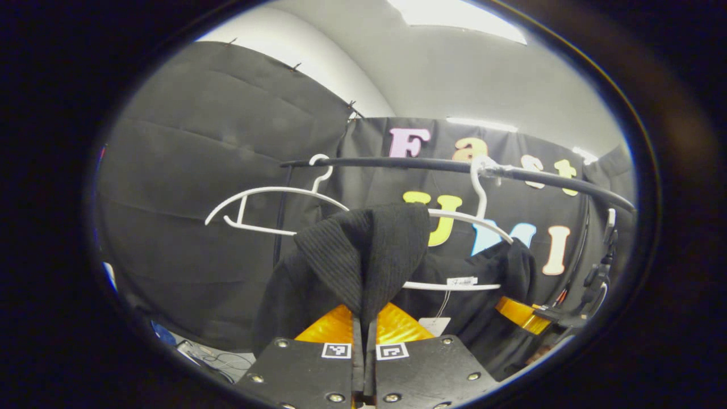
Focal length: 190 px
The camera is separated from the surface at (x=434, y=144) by 109.2 centimeters.
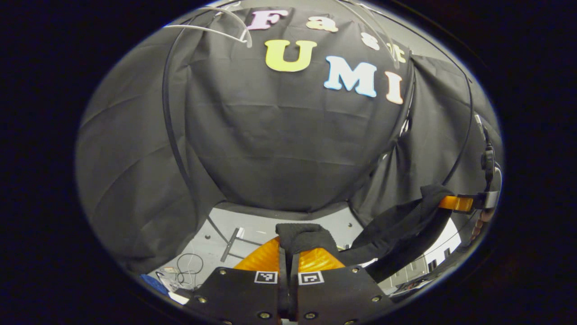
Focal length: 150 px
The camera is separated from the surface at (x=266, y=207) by 120.6 centimeters.
